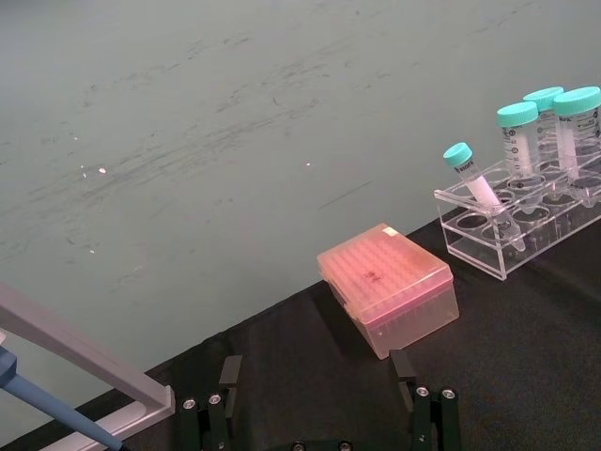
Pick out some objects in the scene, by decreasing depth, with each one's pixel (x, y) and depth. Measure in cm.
- white plastic stand: [154, 402], 33.4 cm
- pink pipette tip box: [396, 292], 29.6 cm

